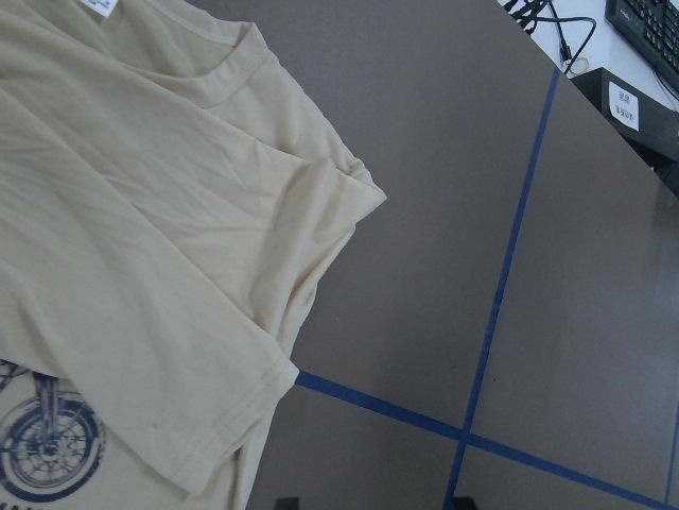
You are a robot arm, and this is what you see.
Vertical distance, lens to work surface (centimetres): 30
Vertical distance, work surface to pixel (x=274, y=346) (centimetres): 2
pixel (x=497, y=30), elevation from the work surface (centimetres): 0
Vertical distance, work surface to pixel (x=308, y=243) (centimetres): 2
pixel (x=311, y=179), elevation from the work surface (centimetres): 2
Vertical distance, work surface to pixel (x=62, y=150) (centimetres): 0
